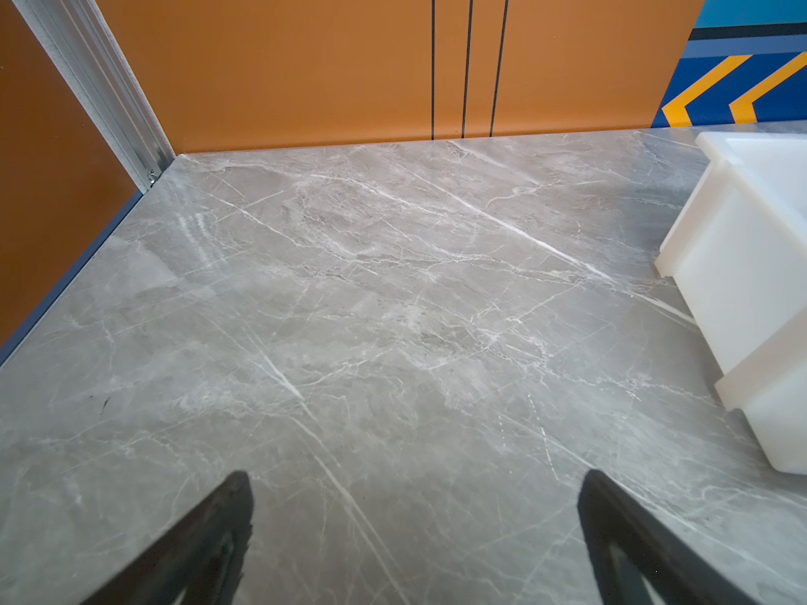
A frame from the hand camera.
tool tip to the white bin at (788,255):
180 mm.
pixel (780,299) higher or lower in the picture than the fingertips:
Higher.
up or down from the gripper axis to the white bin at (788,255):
Up.
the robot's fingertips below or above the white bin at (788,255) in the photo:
Below.
